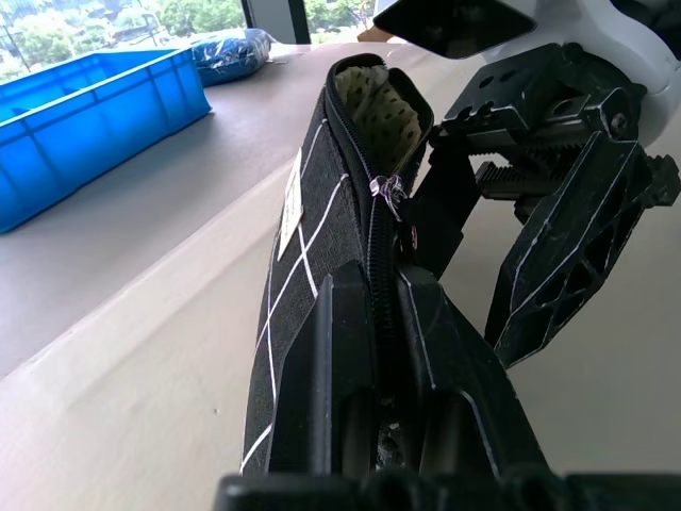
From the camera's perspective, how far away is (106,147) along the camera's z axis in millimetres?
431

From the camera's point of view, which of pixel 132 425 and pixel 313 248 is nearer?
pixel 313 248

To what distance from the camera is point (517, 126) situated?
0.138m

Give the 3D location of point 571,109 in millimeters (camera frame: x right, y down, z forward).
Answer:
(71, -46, 127)

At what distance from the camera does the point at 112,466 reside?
179 mm

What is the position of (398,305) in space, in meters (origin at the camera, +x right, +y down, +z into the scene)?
(0.011, 0.009, 0.078)

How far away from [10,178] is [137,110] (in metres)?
0.145

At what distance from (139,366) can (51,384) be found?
47 millimetres

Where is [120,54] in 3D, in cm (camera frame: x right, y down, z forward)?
(-30.2, -28.0, 56.1)

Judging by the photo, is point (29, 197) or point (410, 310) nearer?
point (410, 310)

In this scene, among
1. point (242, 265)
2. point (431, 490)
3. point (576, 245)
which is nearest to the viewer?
point (431, 490)

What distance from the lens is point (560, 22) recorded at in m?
0.135

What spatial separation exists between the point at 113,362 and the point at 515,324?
0.688 feet

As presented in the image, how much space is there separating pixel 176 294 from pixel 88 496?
0.122 metres

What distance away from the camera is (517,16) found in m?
0.129

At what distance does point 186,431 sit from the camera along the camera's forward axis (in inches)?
7.44

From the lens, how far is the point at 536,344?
4.70 inches

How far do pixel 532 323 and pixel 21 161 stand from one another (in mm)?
439

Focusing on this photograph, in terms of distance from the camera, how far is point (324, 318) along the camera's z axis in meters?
0.070

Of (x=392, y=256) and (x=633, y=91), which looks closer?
(x=392, y=256)

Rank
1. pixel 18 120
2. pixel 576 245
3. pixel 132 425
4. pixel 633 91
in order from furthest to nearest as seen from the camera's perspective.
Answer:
pixel 18 120 → pixel 132 425 → pixel 633 91 → pixel 576 245

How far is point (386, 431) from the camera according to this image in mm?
73

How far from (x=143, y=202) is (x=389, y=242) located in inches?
13.46
